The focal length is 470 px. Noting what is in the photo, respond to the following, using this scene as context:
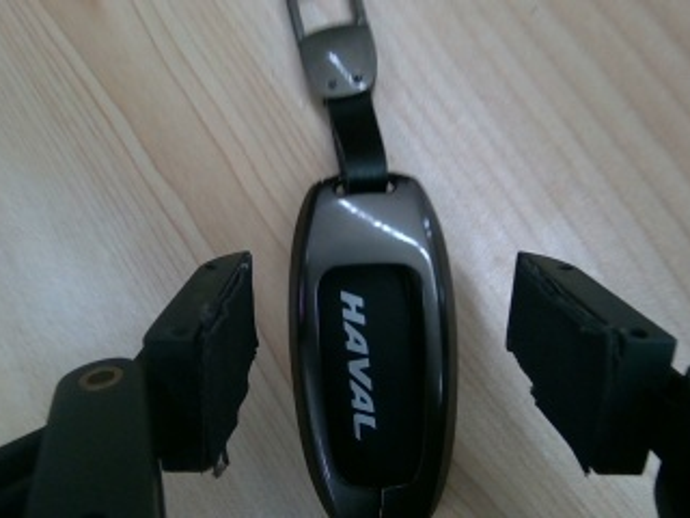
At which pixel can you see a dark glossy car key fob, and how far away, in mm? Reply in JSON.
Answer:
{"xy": [371, 346], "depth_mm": 113}

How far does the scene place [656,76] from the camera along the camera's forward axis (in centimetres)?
13.1

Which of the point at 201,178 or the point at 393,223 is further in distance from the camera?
the point at 201,178

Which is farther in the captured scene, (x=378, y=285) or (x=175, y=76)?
(x=175, y=76)

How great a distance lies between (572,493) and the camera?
12.5 centimetres

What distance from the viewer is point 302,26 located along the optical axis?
13.8 cm

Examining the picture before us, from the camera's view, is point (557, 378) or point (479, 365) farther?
point (479, 365)

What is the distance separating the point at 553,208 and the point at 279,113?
8.2 centimetres

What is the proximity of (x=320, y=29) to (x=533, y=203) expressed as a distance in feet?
0.261

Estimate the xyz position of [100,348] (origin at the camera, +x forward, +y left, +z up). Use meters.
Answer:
(0.135, 0.071, -0.026)

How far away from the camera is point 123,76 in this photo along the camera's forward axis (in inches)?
5.51

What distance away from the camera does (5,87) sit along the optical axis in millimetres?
142

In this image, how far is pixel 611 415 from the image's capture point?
0.069 m

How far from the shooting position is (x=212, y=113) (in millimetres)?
138

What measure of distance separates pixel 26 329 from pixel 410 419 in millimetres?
113

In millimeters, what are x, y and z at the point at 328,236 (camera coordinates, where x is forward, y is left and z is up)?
(116, 4, 6)

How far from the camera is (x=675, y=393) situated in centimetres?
6.6

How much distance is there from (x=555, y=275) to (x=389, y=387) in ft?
0.154
